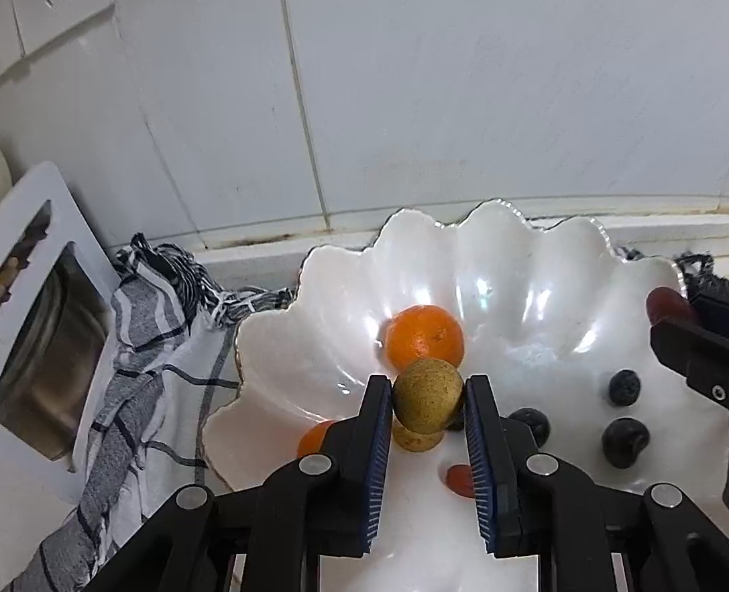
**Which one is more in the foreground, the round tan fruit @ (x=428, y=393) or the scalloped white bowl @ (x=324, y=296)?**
round tan fruit

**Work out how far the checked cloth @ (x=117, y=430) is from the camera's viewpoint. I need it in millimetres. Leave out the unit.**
232

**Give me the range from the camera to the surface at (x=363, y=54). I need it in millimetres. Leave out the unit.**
203

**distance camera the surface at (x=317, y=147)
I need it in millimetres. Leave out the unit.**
250

